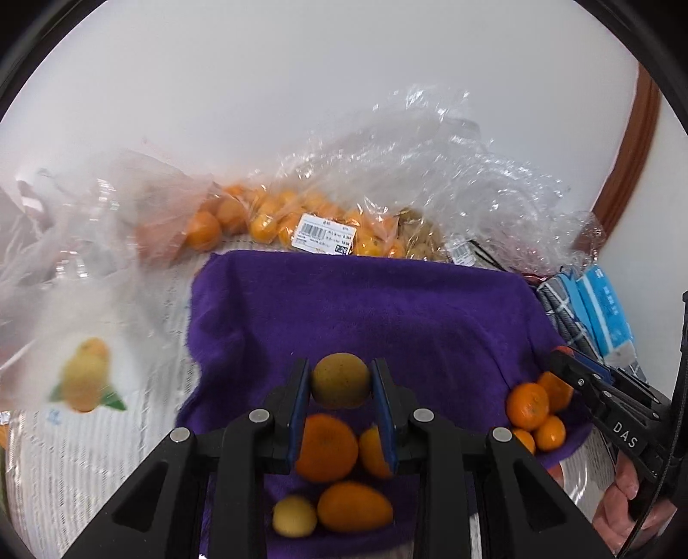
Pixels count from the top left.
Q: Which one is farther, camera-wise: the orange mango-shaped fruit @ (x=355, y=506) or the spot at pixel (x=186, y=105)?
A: The spot at pixel (x=186, y=105).
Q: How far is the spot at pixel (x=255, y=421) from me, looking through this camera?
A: 7.2 cm.
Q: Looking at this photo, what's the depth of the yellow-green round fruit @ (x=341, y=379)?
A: 10.9 cm.
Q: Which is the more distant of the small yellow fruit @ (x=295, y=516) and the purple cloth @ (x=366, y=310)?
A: The purple cloth.
